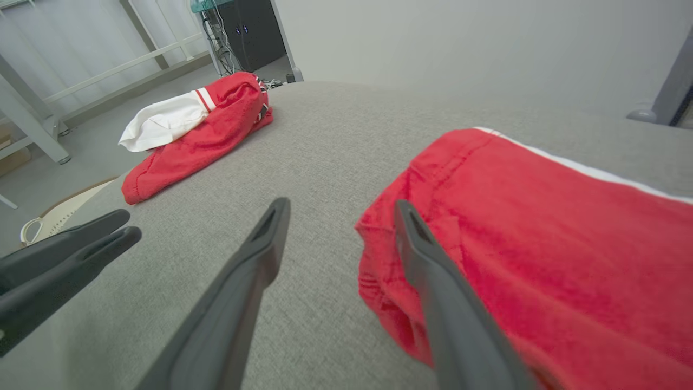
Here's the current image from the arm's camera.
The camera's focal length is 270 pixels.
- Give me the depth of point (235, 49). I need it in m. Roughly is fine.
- 1.69 m
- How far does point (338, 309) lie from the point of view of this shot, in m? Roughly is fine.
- 0.15 m
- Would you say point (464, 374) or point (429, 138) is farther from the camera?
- point (429, 138)
